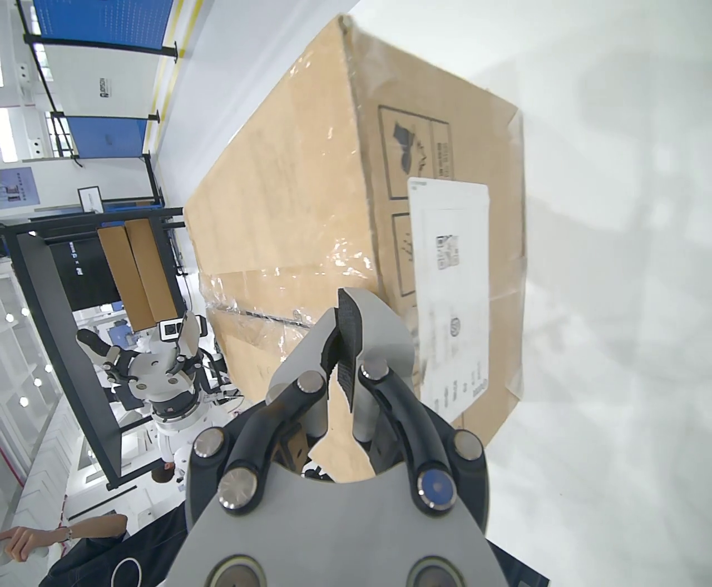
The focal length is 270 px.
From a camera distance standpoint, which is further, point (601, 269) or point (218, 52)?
point (218, 52)

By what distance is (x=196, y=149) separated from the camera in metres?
1.923

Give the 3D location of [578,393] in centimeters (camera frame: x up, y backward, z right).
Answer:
(-8.4, -20.3, 17.7)

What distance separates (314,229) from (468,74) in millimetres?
183

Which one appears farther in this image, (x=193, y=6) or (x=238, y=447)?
(x=193, y=6)

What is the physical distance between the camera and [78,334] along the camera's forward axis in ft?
0.930

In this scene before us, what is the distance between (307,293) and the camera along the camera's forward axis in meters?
0.159

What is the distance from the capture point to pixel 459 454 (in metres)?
0.065

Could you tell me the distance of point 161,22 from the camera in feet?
4.989

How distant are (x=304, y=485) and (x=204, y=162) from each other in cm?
226.3

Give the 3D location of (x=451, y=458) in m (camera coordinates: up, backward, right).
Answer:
(-0.042, -0.065, 0.024)

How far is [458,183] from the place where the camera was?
0.476ft

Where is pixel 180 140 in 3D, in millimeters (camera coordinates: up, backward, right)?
(1203, -2126, -1423)

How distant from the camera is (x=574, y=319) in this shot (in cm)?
19.3

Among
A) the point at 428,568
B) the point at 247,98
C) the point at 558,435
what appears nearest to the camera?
the point at 428,568

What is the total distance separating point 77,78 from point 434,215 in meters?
2.927

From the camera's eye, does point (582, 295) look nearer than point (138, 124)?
Yes

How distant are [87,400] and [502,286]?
106.1 cm

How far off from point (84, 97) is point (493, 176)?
3.083m

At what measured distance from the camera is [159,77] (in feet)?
6.437

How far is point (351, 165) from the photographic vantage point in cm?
11.1

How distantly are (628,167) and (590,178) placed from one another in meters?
0.020

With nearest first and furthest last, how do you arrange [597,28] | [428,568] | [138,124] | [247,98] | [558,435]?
[428,568], [597,28], [558,435], [247,98], [138,124]
